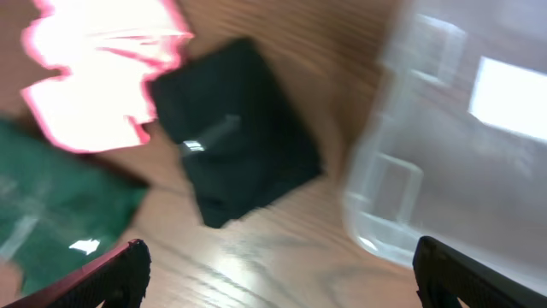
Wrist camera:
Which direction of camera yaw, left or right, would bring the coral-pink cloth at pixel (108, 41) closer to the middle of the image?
left
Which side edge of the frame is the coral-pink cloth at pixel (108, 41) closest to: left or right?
left
